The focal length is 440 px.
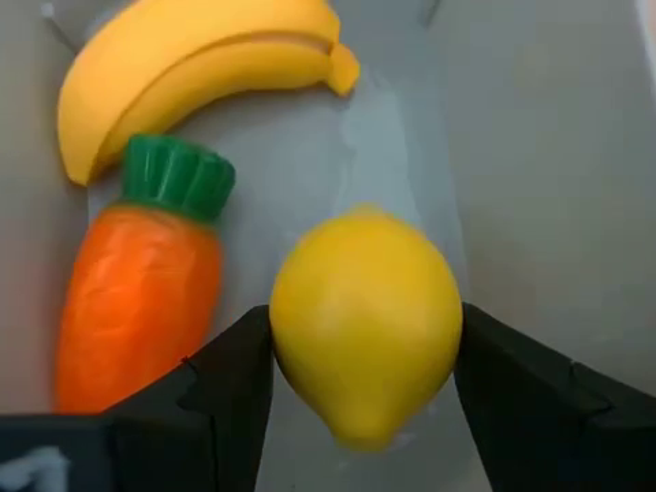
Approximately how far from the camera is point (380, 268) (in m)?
0.086

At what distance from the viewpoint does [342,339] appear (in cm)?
8.1

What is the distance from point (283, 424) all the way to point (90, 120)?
0.343 ft

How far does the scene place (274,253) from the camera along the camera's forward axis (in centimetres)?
14.4

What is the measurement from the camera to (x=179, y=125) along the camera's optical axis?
0.148 metres

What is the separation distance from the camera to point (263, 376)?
0.272 ft

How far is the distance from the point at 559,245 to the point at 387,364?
56mm

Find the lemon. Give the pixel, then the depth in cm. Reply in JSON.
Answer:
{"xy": [366, 324], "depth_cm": 8.1}

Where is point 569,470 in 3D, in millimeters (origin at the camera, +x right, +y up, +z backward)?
(34, -31, -61)

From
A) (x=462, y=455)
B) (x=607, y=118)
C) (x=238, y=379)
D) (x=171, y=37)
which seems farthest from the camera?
(x=462, y=455)

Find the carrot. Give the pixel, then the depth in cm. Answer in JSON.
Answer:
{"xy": [140, 301], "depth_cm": 10.6}

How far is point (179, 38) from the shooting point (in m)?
0.119

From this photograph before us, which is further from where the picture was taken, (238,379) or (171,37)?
(171,37)

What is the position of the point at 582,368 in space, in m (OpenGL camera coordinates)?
(0.041, -0.020, -0.071)

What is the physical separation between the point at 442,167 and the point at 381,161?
2.2cm

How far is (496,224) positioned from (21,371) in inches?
5.23

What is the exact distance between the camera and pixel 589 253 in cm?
9.7

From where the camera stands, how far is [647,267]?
8.3 cm
